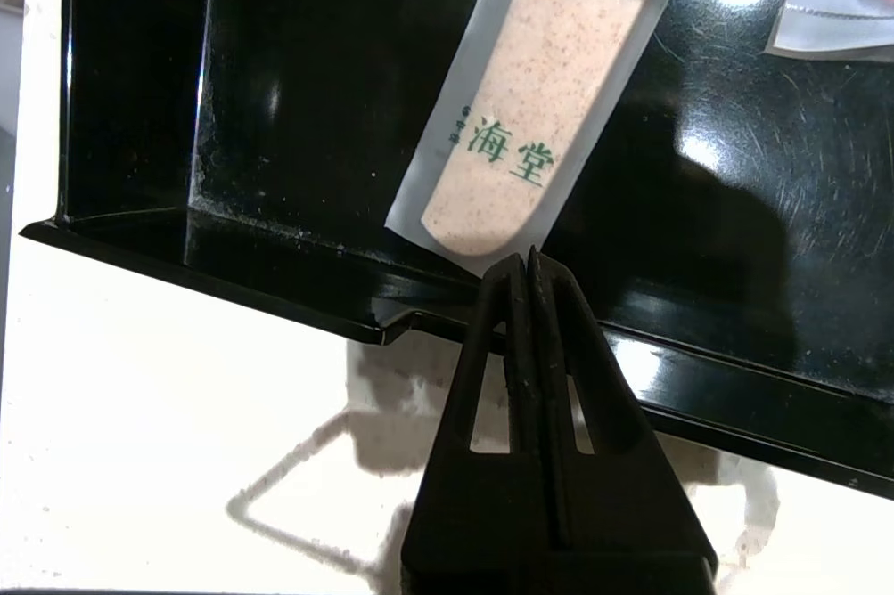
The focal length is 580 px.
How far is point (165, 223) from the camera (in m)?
0.151
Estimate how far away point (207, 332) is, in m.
0.179
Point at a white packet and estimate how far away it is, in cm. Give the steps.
Pixel: (468, 170)
Edge pixels: (452, 63), (598, 136)
Span in pixels = √((598 - 452)² + (136 - 63)²) = 163 px
Actual span ≈ 4.0 cm
Depth = focal length × actual span / span in pixels = 580 × 4.0 / 163 = 14.2 cm
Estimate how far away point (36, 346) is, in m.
0.193
